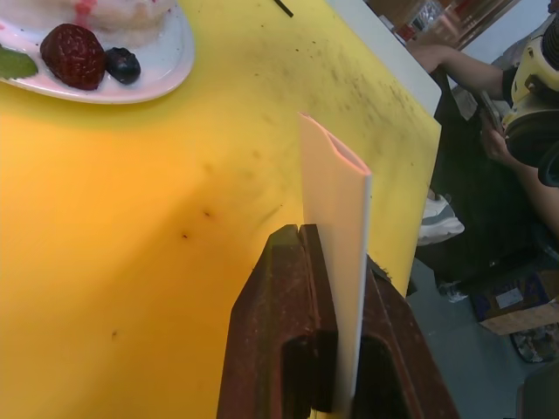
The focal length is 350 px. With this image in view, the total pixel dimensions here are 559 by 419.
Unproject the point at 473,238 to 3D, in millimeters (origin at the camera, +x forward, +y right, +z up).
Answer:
(902, 505, -73)

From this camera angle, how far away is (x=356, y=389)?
61 millimetres

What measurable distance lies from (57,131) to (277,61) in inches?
6.32

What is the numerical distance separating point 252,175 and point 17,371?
0.11m

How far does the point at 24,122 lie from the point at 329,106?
0.19 metres

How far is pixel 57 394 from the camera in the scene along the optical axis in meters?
0.08

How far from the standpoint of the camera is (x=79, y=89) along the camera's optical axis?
0.12 m

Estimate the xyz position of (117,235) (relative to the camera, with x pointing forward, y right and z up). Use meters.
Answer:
(0.109, -0.052, -0.008)

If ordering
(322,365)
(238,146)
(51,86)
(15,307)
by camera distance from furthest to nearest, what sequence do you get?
1. (238,146)
2. (51,86)
3. (15,307)
4. (322,365)

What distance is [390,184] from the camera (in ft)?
0.82

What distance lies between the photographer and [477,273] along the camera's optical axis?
932mm

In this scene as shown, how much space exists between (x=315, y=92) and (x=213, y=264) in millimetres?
170

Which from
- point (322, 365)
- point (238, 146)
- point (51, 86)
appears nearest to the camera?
point (322, 365)

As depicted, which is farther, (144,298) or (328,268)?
(144,298)

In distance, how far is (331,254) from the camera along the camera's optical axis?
67 mm

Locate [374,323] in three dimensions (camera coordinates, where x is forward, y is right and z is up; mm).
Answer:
(61, 16, -20)

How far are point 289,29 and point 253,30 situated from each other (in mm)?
50

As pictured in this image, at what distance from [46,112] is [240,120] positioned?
87 millimetres

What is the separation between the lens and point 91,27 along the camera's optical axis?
0.384 feet

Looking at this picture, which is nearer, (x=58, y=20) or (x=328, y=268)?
(x=328, y=268)

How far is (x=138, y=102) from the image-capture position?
13.1cm

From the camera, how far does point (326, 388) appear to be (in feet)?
0.21

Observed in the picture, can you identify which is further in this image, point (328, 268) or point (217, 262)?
point (217, 262)
